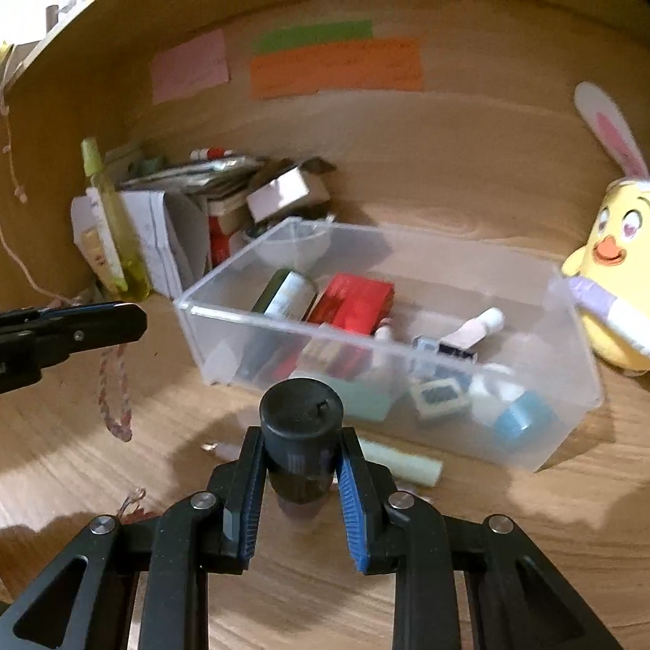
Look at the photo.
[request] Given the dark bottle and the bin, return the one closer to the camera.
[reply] the dark bottle
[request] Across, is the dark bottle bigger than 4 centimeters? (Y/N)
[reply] N
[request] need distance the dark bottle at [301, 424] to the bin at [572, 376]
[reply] approx. 16.8 centimeters
